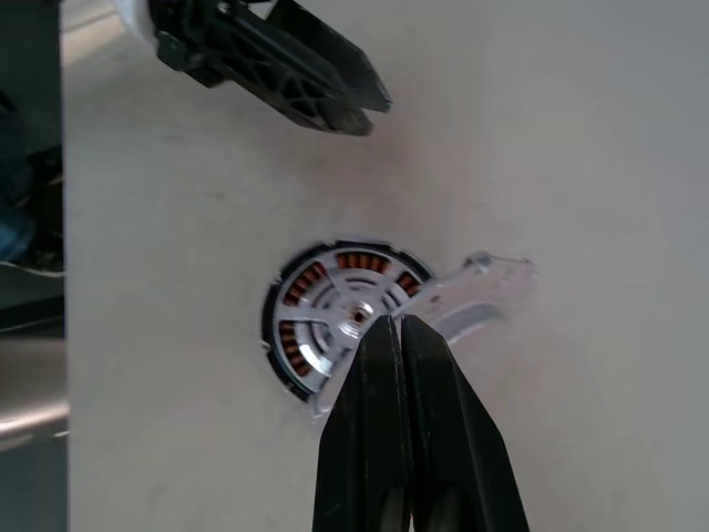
How far back from the lens is the spoked rotor at <346, 314>, in cm? Round it.
=> 22cm.
How far back from the lens is the spot at <328, 456>, in cm? Round it.
=> 7cm.
How far back from the lens is the spot at <350, 462>, in cm? Round it.
=> 6cm.
How far back from the lens is the spot at <330, 108>, in cm? Round it.
=> 17cm.
How far back from the lens is the spot at <438, 433>, in cm? Round it.
=> 7cm.
